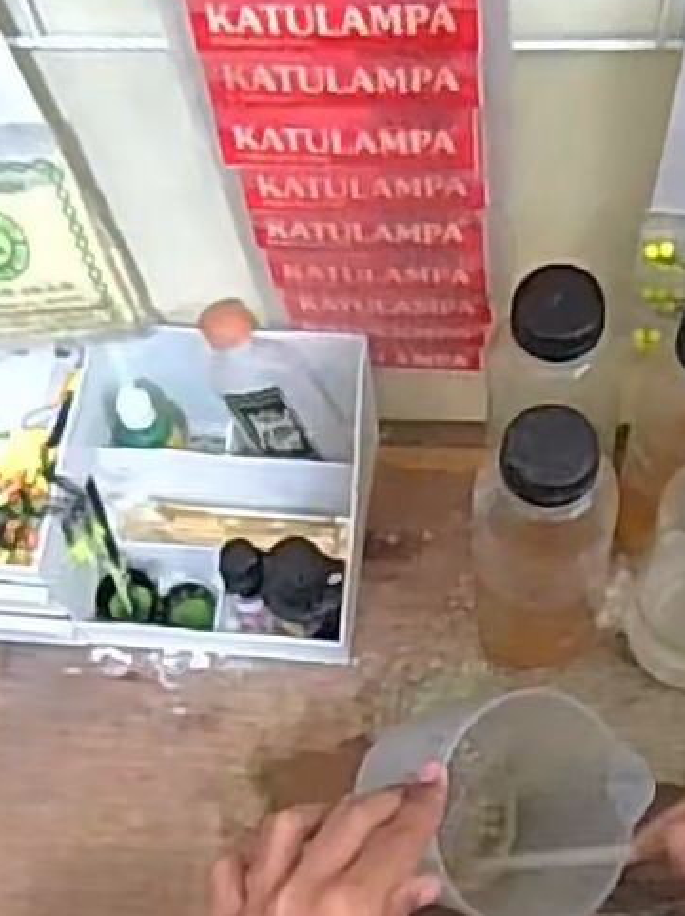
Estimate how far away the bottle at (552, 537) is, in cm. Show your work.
Edges: (544, 404), (544, 667)
Real size ≈ 12.3 cm
Apparent size = 667 - 404 = 263 px
Focal length ≈ 1330 px
Depth = focal length · real size / apparent size = 1330 · 12.3 / 263 = 62.2 cm
